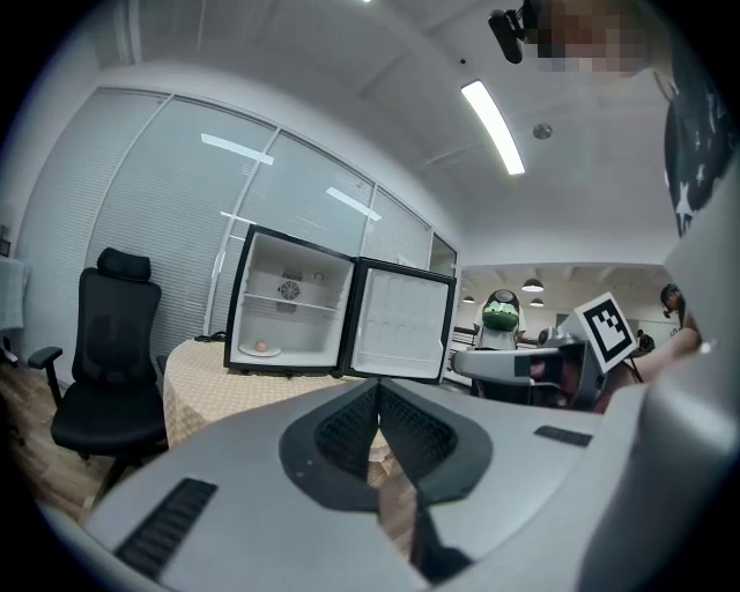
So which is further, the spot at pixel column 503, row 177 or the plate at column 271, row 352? the spot at pixel column 503, row 177
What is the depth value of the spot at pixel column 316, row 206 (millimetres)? ~1340 millimetres
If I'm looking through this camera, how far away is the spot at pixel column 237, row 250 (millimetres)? ~1011 millimetres
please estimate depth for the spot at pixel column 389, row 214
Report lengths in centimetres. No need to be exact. ~186 centimetres
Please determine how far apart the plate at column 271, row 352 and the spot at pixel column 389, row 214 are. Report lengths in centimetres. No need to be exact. ~180 centimetres
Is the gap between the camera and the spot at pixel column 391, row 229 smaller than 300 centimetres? yes
